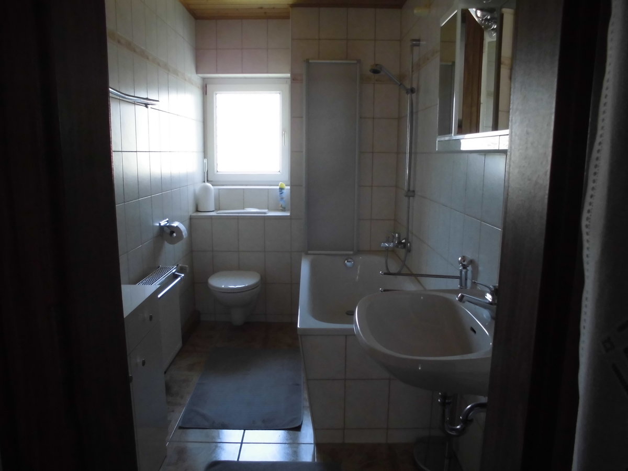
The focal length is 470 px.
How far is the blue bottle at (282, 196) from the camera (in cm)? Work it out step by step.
Opposite edges: (282, 182), (281, 210)
Physical size ≈ 22.6 cm
Size in the image = √((282 - 281)² + (210 - 182)²) = 28 px
Depth = focal length × physical size / size in the image = 470 × 22.6 / 28 = 379.4 cm
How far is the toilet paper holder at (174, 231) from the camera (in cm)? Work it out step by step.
Opposite edges: (159, 231), (187, 231)
Physical size ≈ 16.8 cm
Size in the image = 187 - 159 = 28 px
Depth = focal length × physical size / size in the image = 470 × 16.8 / 28 = 282.0 cm
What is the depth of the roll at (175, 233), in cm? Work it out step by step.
Opposite edges: (161, 231), (187, 231)
Physical size ≈ 15.9 cm
Size in the image = 187 - 161 = 26 px
Depth = focal length × physical size / size in the image = 470 × 15.9 / 26 = 287.4 cm
